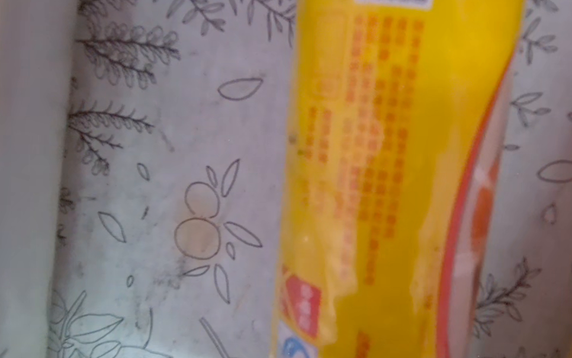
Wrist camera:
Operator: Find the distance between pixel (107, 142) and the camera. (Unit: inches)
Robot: 4 in
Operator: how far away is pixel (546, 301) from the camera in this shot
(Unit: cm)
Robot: 9 cm
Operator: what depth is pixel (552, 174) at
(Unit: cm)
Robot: 8 cm
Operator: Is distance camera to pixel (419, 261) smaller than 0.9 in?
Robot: no
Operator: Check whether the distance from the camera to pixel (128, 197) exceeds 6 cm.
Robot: yes
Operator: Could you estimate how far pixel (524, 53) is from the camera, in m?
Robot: 0.08 m
